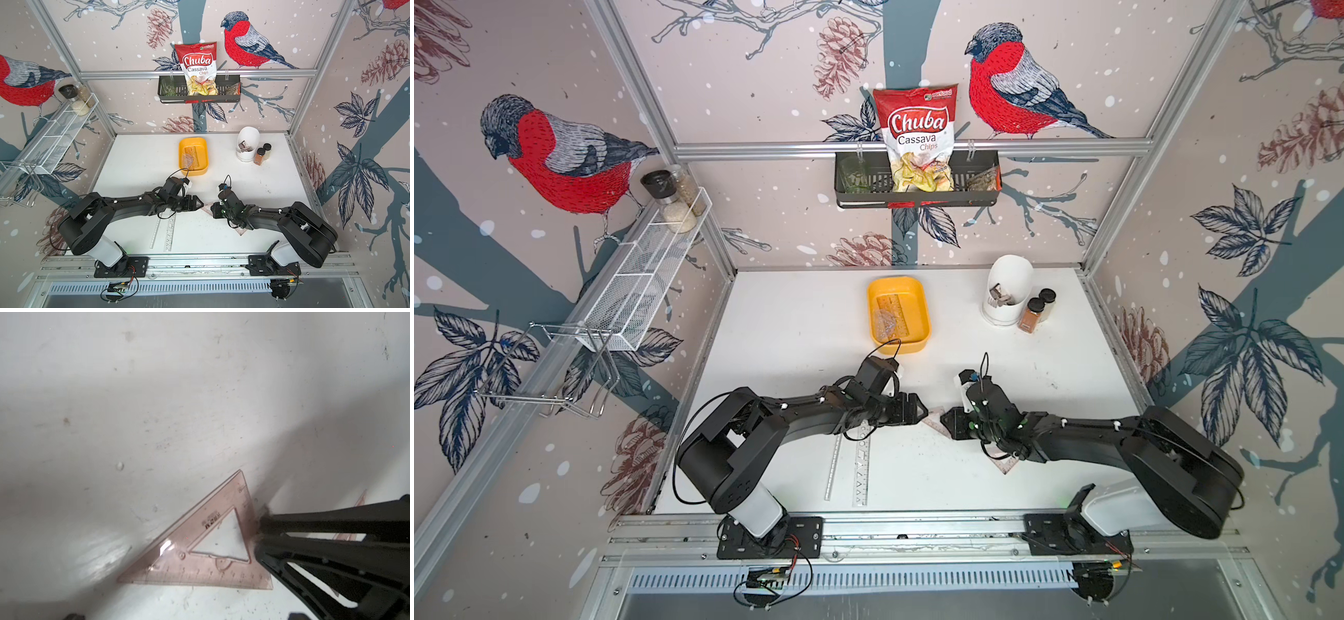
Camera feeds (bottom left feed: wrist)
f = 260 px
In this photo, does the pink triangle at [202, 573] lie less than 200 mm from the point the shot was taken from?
yes

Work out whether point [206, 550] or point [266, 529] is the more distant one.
point [266, 529]

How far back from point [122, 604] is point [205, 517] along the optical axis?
about 31 mm

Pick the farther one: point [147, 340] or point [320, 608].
point [320, 608]

